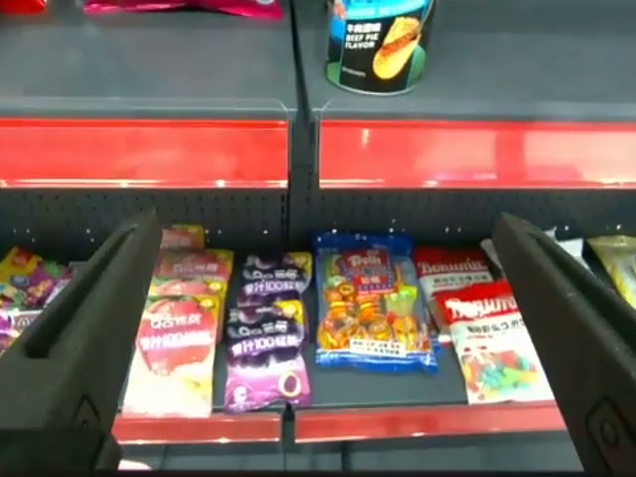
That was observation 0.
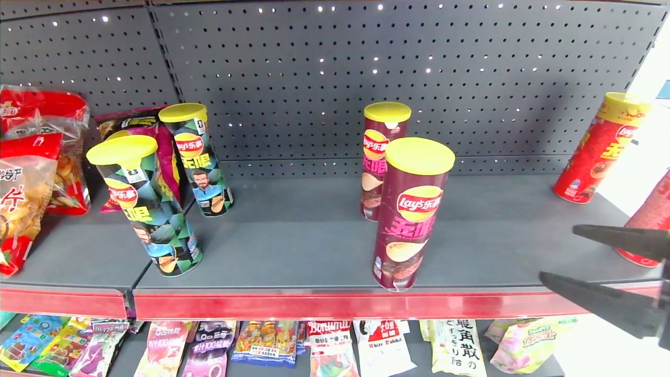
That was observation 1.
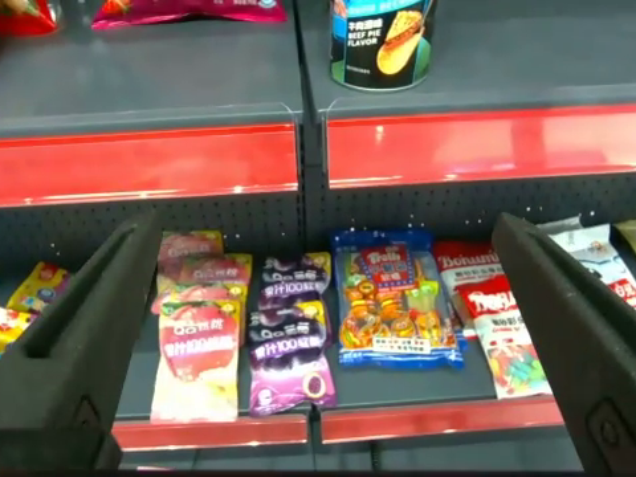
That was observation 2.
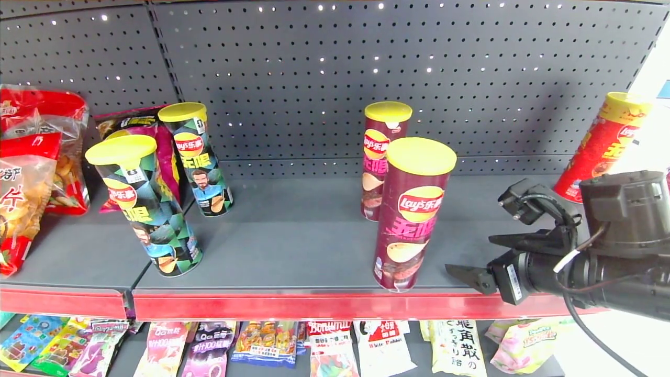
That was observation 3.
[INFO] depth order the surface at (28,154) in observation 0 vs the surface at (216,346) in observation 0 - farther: surface at (216,346) in observation 0
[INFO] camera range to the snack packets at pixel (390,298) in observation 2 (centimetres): 61.9
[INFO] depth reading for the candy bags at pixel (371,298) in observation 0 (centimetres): 62.7
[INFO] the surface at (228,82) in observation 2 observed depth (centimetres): 28.6
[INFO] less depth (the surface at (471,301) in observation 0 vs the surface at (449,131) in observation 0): surface at (449,131) in observation 0
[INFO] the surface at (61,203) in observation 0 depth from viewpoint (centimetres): 68.2
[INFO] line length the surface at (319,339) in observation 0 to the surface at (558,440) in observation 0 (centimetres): 36.7
